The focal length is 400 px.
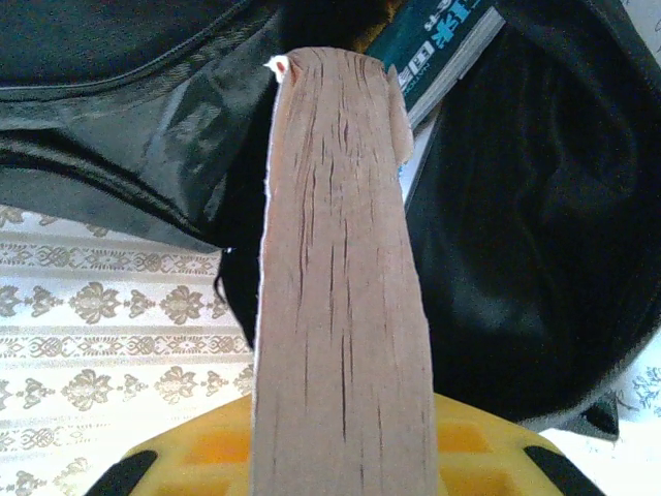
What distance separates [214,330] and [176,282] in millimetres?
109

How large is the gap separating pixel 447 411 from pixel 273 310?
0.039 meters

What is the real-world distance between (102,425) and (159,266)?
272 mm

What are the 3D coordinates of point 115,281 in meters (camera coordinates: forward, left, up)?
(0.656, 0.357, -0.055)

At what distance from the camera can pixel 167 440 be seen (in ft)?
0.217

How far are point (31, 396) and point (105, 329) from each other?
138 mm

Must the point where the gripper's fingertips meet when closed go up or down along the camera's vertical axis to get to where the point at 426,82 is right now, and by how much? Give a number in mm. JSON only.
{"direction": "up", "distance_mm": 138}

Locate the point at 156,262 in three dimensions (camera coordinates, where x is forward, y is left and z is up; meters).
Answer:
(0.682, 0.300, -0.026)

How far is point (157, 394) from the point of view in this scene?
684 mm

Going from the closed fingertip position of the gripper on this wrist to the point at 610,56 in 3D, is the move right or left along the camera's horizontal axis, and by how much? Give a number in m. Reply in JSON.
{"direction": "right", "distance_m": 0.100}

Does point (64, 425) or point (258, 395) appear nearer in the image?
point (258, 395)

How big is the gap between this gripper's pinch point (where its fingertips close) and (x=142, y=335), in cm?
67.3

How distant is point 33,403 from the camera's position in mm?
610

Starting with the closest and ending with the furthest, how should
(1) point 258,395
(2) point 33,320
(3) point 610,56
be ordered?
(1) point 258,395
(3) point 610,56
(2) point 33,320

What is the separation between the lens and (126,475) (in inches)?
2.23

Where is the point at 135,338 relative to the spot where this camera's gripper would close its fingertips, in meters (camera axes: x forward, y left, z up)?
(0.576, 0.332, -0.116)

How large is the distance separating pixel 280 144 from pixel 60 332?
27.78 inches

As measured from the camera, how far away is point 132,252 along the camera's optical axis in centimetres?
66.6

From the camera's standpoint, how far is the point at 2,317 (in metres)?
0.592

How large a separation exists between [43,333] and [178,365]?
0.683 feet

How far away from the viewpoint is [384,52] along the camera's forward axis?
291 mm

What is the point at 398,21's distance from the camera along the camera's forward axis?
0.286 metres

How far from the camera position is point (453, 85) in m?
0.247

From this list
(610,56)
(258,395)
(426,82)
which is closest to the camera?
(258,395)

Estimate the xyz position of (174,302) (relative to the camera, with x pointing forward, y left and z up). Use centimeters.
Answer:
(69.5, 27.6, -9.4)

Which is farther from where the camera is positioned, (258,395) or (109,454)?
(109,454)

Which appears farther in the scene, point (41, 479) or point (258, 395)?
point (41, 479)
